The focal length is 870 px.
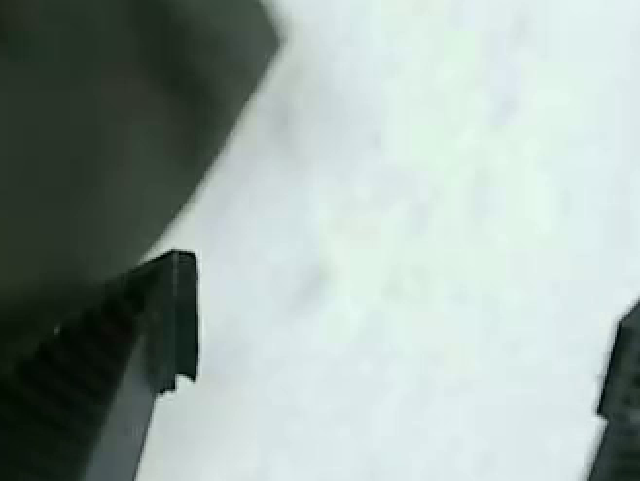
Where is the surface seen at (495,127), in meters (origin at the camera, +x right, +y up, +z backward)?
(0.038, 0.025, -0.194)

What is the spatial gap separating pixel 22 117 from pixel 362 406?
3.57 inches

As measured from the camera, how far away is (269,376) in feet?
0.605

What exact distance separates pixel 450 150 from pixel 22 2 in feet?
0.308

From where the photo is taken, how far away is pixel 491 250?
0.193m

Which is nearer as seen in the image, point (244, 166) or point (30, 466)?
point (30, 466)

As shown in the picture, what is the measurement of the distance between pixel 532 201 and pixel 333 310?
0.163 feet

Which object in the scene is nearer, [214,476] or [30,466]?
[30,466]

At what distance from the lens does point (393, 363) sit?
7.45 inches

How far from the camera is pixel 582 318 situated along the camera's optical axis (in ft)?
0.647

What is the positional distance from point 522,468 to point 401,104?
0.264ft

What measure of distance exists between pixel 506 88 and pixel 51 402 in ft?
0.424

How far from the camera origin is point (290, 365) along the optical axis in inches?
7.30

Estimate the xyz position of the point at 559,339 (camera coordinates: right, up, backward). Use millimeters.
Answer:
(51, -21, -196)

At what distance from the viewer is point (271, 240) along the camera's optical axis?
0.184m

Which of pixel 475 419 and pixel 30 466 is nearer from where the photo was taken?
pixel 30 466

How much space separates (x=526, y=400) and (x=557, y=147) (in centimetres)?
5.5

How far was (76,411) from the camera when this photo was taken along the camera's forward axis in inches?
3.87

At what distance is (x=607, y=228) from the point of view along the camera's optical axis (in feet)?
0.650

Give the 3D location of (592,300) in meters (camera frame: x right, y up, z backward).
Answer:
(0.058, -0.013, -0.197)

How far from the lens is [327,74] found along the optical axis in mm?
187
